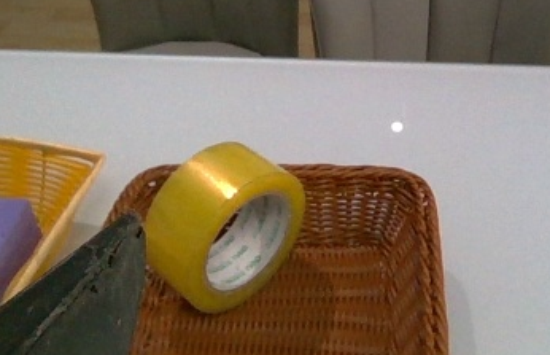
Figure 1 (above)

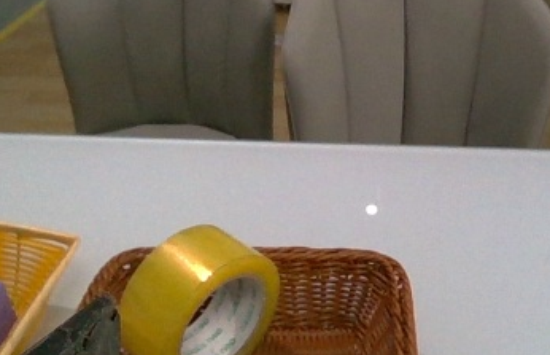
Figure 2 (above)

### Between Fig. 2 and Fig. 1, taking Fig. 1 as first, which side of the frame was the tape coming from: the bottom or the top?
The top.

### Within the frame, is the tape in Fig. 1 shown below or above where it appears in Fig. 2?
Above.

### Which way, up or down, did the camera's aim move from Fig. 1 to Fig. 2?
Up.

